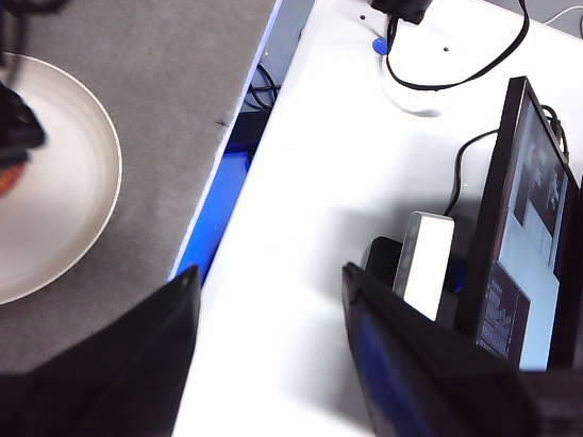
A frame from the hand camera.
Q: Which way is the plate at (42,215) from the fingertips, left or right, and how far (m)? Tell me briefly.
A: Maybe 0.175 metres left.
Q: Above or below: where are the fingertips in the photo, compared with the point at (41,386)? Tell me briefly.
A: The fingertips appear above the point at (41,386) in the photo.
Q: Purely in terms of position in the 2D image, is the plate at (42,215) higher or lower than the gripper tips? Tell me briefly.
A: The plate at (42,215) is higher in the 2D image.
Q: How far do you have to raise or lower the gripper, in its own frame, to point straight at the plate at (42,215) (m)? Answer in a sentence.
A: It's 0.082 metres down in the gripper's frame.
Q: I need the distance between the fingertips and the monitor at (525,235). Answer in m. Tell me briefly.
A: 0.268 metres away.
